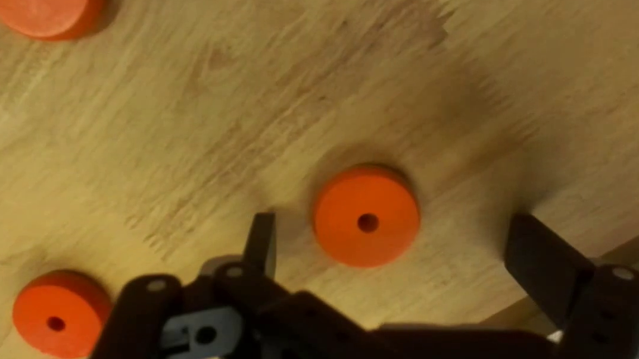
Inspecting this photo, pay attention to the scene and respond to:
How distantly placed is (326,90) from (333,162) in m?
0.025

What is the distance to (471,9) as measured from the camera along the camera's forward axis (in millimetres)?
134

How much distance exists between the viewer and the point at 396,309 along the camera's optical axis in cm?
17.2

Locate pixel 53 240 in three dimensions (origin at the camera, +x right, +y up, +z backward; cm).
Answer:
(-10.3, -2.4, -16.7)

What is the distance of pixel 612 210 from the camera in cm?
15.5

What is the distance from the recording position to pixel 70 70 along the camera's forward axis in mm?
144

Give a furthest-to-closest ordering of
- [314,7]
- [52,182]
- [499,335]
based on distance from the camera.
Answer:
[52,182], [314,7], [499,335]

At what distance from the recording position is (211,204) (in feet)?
0.522

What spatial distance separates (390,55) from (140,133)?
8.9 cm

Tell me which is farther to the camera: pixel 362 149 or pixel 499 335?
pixel 362 149

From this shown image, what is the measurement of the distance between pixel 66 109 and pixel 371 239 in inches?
4.50

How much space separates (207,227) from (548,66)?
0.128 metres

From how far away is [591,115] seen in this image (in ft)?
0.471

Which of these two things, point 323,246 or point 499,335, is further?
point 323,246

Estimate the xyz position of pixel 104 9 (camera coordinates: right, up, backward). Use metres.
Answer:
(-0.068, 0.054, -0.137)

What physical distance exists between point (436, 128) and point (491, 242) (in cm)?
4.8

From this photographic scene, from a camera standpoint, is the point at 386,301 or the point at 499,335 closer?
the point at 499,335

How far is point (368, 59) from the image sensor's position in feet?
0.460

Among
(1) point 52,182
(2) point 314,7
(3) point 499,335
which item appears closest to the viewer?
(3) point 499,335

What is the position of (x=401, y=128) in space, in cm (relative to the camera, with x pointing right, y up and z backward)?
(2.7, 1.7, -14.7)

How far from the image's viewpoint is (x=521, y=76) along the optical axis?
14.0cm

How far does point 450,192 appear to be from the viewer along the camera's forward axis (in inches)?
6.08

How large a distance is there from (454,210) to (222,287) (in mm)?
89
